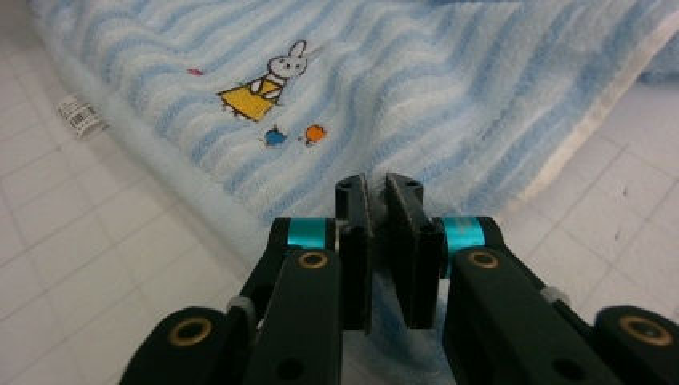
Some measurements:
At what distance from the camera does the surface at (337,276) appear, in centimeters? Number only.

6.4

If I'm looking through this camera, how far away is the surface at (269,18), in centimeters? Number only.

17.0

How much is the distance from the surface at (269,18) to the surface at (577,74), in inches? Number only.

5.3

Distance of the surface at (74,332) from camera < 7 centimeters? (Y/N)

N

